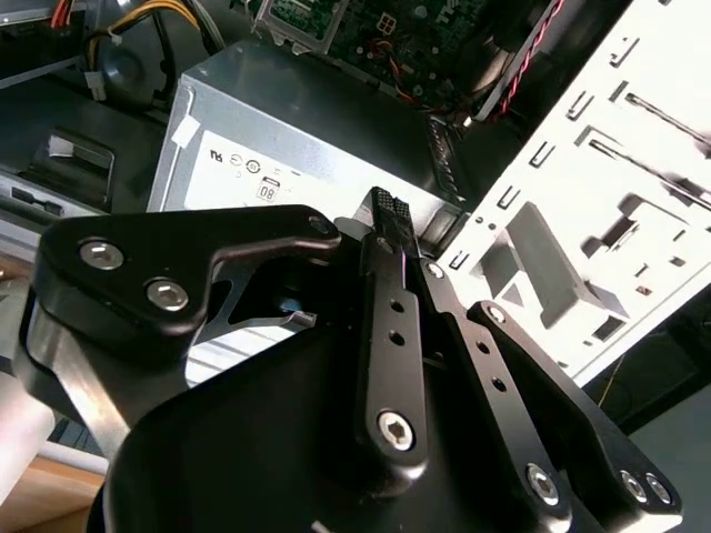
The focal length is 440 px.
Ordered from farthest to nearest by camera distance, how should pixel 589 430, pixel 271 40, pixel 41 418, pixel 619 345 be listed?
1. pixel 619 345
2. pixel 41 418
3. pixel 271 40
4. pixel 589 430

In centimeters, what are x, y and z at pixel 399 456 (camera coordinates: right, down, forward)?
(0.6, 2.7, 6.2)

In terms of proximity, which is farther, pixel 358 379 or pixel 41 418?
pixel 41 418

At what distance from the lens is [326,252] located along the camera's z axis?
0.11 meters

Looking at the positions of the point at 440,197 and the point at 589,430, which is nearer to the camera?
the point at 589,430

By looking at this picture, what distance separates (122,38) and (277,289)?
0.30m

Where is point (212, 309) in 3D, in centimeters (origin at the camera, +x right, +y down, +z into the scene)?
(-3.1, 1.0, 9.6)

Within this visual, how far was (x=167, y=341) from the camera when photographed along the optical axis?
0.228 feet

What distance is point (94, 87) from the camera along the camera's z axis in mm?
317

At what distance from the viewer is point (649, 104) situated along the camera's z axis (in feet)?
1.04

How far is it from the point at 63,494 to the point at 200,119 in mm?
1062

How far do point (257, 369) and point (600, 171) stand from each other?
0.37 metres

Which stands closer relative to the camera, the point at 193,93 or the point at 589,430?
the point at 589,430

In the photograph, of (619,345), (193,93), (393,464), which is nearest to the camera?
(393,464)

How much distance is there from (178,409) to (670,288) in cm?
50.0

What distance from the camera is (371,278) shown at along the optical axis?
0.10 meters

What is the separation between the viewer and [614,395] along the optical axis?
1731 millimetres

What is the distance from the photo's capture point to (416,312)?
0.325 feet

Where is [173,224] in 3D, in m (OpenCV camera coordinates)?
(-0.037, -0.008, 0.090)

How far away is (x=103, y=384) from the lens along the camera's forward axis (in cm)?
6.7

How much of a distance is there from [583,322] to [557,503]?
229 millimetres

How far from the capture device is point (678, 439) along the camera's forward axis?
168.1 cm

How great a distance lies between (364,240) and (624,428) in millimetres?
2173
